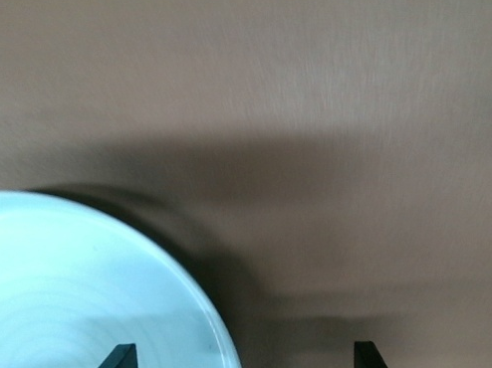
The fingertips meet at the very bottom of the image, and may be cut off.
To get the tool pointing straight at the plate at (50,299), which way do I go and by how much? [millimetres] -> 90 mm left / 18 mm up
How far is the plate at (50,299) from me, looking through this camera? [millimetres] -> approx. 175 mm
